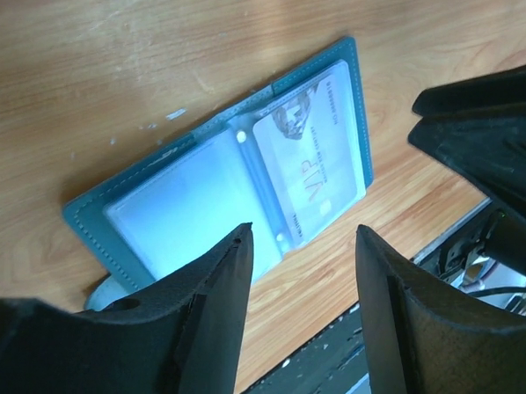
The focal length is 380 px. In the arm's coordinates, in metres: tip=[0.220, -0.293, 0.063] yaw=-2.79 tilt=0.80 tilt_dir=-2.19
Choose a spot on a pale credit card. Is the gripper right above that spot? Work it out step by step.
Pale credit card: at (306, 130)
Where the gripper would land: (238, 187)
Gap right in the image ≈ 0.040 m
Gap up in the image ≈ 0.020 m
Image right, in the arm's axes = (cos(yaw), sin(yaw)) = (cos(-2.79), sin(-2.79)) = (-0.939, -0.344)
Image up, in the arm's axes = (-sin(yaw), cos(yaw)) = (0.344, -0.939)
Move = gap right × image right + gap up × image up = 0.040 × (-0.939, -0.344) + 0.020 × (0.344, -0.939) = (-0.031, -0.033) m
Target = tip + move = (0.220, -0.293) + (-0.031, -0.033) = (0.189, -0.326) m
Distance to move = √((-0.031)² + (-0.033)²) = 0.045 m
Lined up (within 0.02 m)? 0.045 ≥ 0.02, so no
